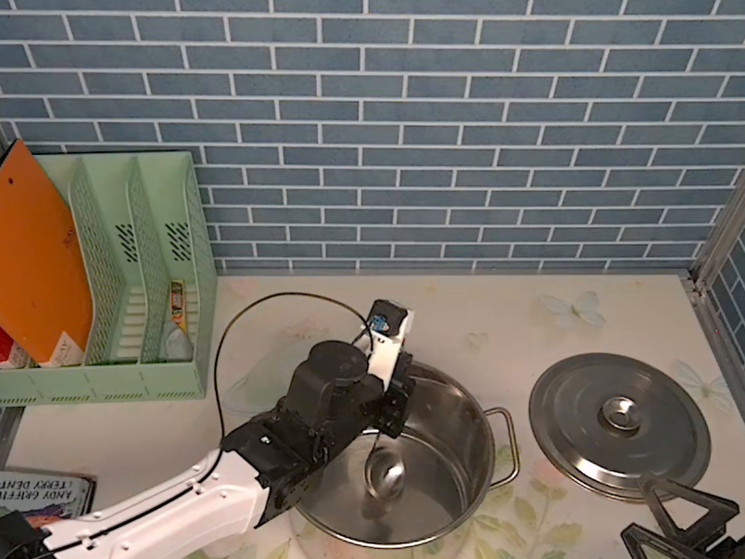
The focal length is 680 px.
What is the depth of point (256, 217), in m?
1.171
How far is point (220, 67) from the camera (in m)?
0.962
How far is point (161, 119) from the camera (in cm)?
102.7
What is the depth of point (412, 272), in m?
1.268
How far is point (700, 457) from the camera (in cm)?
100.2
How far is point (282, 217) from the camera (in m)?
1.168
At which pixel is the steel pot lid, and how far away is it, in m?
(619, 427), 1.008 m
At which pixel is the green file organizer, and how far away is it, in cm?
(145, 235), 111.4 cm
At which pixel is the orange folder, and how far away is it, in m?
(18, 248), 1.026 m
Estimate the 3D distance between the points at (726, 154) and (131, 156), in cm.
92.1
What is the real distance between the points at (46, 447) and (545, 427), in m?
0.753
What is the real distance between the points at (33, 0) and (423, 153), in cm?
57.8
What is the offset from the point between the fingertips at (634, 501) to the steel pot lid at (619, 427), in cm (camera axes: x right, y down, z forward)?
16.4, 0.3, 45.4
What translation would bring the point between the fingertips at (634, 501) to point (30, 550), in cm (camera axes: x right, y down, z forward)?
-44.6, 0.9, -9.5
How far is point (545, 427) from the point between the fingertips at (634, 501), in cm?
48.3
